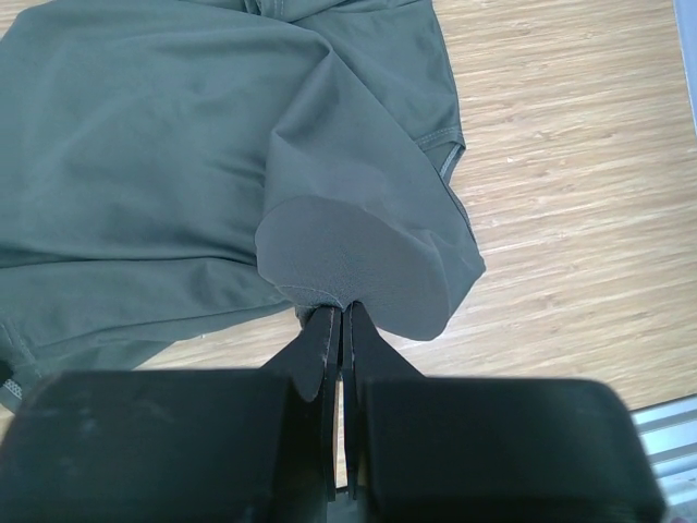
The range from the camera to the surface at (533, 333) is 0.368 m.
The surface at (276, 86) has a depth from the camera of 0.343 m.
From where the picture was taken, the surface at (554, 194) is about 0.369 m away.
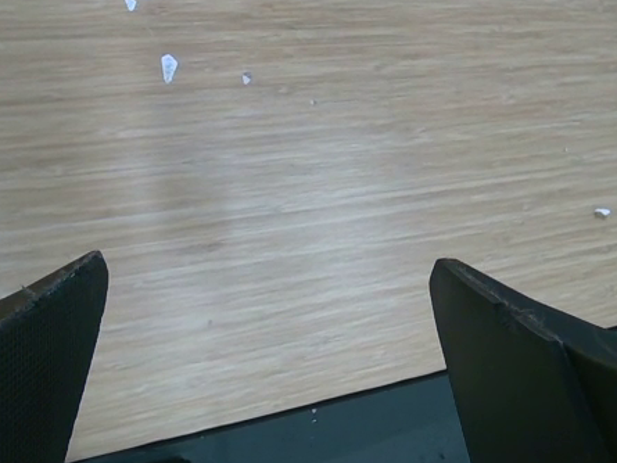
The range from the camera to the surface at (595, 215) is 0.434 m.
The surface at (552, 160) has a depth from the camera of 0.414 m.
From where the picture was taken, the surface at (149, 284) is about 0.321 m away.
